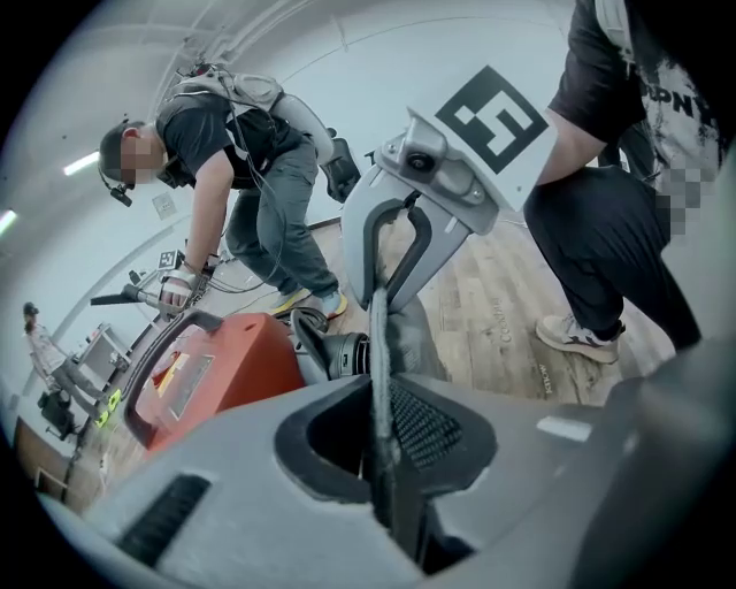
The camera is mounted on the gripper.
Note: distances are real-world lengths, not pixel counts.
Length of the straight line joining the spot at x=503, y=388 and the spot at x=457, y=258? My estimate is 29.3 in.
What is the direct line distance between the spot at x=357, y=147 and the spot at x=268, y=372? My estimate is 96.1 in.
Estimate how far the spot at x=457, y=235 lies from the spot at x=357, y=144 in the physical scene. Roughly 93.2 in in a straight line.
